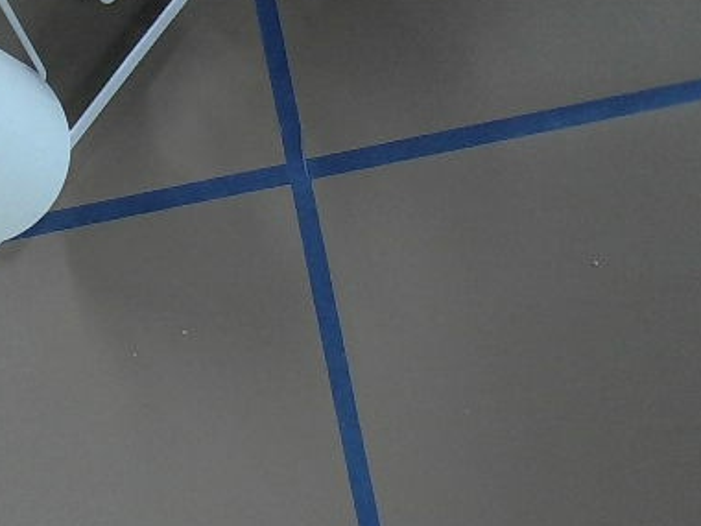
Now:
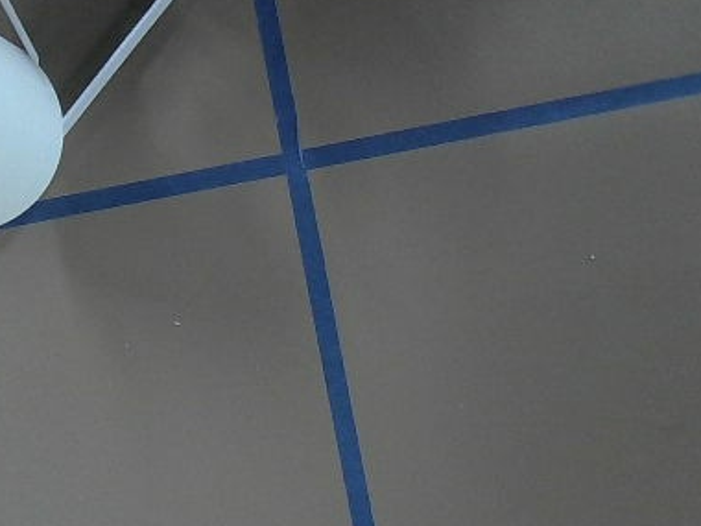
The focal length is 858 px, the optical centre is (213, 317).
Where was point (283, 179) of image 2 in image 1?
[287, 189]
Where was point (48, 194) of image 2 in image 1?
[57, 206]
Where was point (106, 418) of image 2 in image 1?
[114, 426]
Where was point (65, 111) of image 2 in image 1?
[71, 125]
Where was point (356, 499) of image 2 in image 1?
[363, 505]
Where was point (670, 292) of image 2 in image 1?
[674, 297]
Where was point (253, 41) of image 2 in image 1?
[257, 53]
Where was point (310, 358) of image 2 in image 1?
[316, 366]
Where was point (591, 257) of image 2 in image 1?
[594, 263]
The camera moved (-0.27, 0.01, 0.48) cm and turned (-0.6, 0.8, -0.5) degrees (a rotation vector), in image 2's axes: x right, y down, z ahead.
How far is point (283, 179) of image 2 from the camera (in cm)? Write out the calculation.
Same point in image 1: (287, 189)
Lens distortion: small
Corrected for the turn = (287, 189) rotated by (0.6, -0.8, 0.5) degrees = (276, 181)
Parallax in x = 276 − 283 = -7 px, too small to triangulate
Depth ≈ 40.1 cm
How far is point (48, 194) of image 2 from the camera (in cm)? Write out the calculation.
Same point in image 1: (57, 206)
Lens distortion: small
Corrected for the turn = (57, 206) rotated by (0.6, -0.8, 0.5) degrees = (45, 195)
Parallax in x = 45 − 48 = -3 px, too small to triangulate
Depth ≈ 40.5 cm
